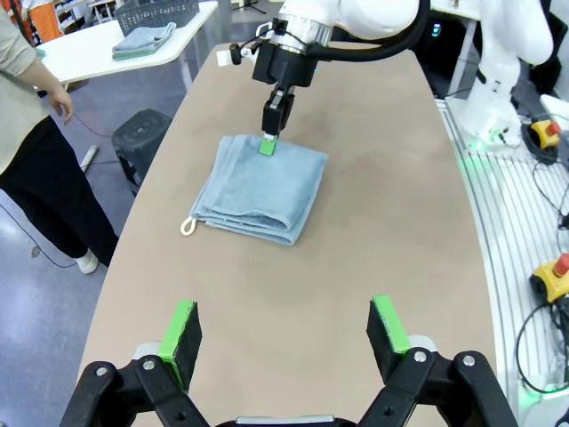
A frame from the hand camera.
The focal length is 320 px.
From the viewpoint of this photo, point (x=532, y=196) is 676 millimeters away.
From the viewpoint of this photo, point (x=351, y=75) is 734 millimeters away.
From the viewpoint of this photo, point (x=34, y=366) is 1166 millimeters away.
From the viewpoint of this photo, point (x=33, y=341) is 1238 millimeters away.
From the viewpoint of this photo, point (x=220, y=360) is 388 millimeters away.
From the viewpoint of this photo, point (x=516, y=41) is 515 millimeters away.
